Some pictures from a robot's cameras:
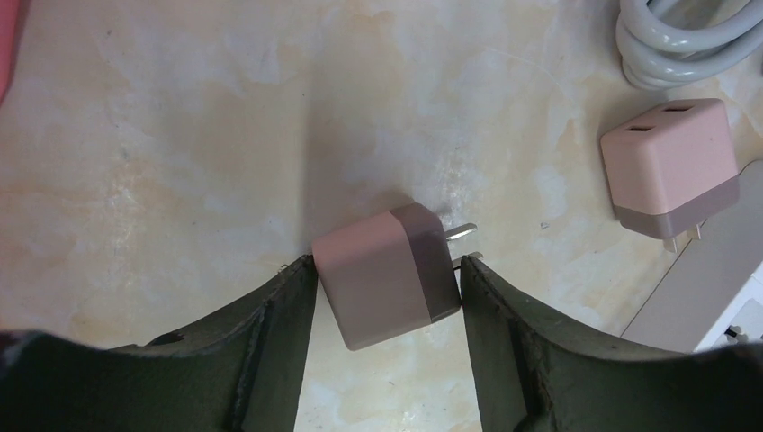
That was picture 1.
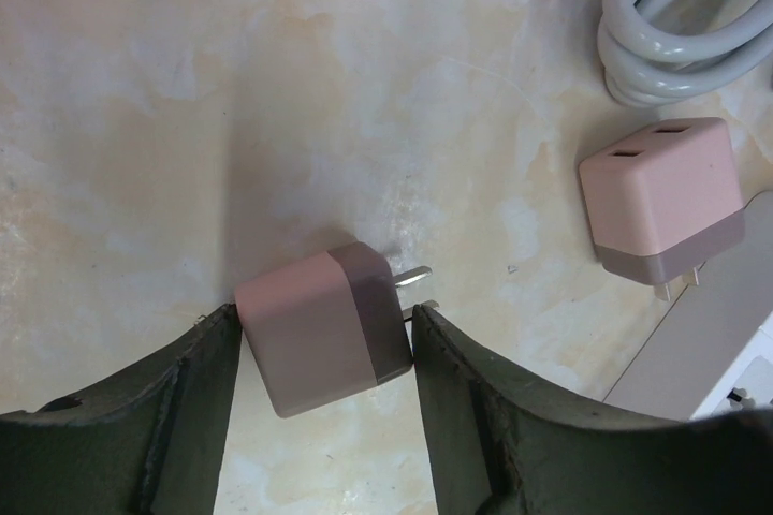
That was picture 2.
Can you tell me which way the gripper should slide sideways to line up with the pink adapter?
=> Right
